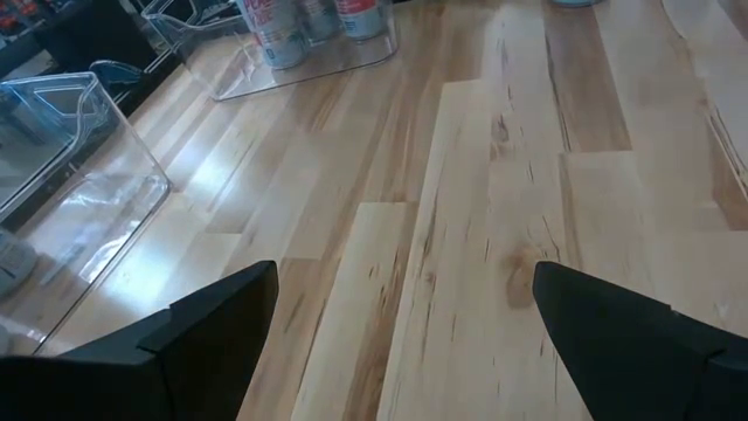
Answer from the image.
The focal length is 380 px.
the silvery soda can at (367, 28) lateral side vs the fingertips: Left.
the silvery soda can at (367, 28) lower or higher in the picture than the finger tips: Higher.
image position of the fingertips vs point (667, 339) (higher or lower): Higher.
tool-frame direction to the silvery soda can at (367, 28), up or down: Up.
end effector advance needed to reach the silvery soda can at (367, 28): 34 cm.
